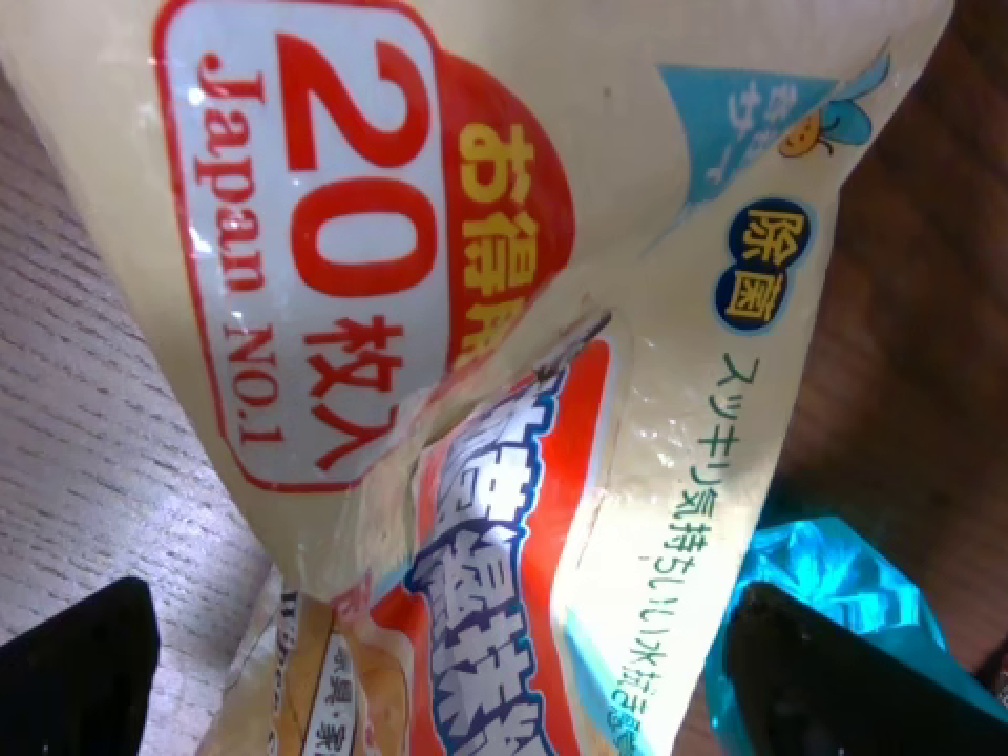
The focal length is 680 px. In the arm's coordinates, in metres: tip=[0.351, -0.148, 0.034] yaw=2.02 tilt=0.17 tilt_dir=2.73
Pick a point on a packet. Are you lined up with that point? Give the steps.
Packet: pixel (458, 211)
Where the gripper would land: (426, 596)
Error right in the picture: about -0.001 m
Error up in the picture: about 0.058 m
Picture right, in the arm's axes = (cos(yaw), sin(yaw)) = (cos(2.02), sin(2.02)) = (-0.434, 0.901)
Picture up, in the arm's axes = (-sin(yaw), cos(yaw)) = (-0.901, -0.434)
Move = error right * picture right + error up * picture up = -0.001 * (-0.434, 0.901) + 0.058 * (-0.901, -0.434) = (-0.052, -0.026) m
Target = tip + move = (0.351, -0.148) + (-0.052, -0.026) = (0.299, -0.174) m
Distance to move = sqrt((-0.052)^2 + (-0.026)^2) = 0.058 m
Lined up (within 0.02 m)? 0.058 >= 0.02, so no
